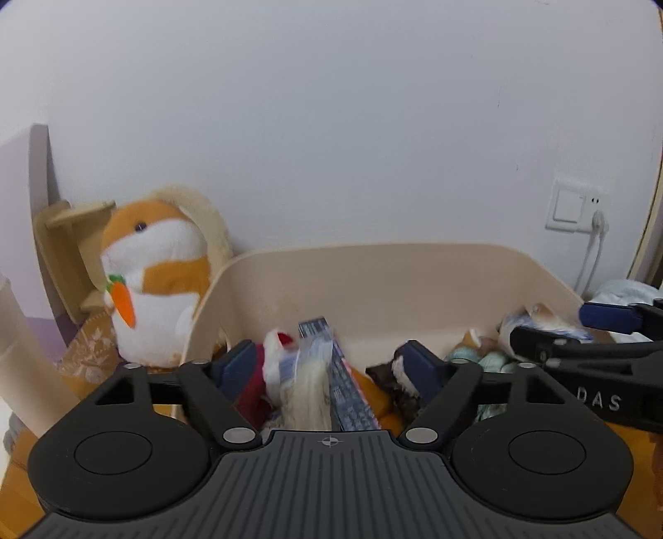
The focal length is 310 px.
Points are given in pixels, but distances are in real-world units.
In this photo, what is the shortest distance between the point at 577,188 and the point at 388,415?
0.48m

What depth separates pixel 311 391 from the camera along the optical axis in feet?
0.65

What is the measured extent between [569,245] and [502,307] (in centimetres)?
30.7

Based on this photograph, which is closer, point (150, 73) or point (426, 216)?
point (150, 73)

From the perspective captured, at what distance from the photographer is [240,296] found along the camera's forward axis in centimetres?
26.5

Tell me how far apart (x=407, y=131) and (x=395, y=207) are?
10.2 cm

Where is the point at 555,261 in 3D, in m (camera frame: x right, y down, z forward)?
(0.416, -0.020, 0.461)

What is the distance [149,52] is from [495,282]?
0.49m

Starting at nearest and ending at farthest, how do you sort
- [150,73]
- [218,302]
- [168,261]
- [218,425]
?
[218,425]
[218,302]
[168,261]
[150,73]

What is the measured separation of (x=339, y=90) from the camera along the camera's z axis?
31.7 centimetres

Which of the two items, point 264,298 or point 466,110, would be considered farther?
point 466,110

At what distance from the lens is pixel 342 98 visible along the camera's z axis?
0.32 m

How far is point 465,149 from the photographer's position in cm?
35.9

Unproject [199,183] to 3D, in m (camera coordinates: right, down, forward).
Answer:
(-0.167, -0.112, 0.361)

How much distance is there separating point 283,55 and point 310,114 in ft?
0.27

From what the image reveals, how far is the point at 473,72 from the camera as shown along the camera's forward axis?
304mm

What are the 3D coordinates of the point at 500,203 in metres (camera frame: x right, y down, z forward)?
(0.251, -0.101, 0.401)

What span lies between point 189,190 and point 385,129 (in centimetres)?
23.6

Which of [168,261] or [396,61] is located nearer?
[168,261]

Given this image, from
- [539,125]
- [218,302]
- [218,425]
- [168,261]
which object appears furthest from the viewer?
[539,125]

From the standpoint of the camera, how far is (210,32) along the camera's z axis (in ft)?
0.86

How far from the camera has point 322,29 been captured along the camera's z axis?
0.28m

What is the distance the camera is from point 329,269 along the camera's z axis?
0.28 metres
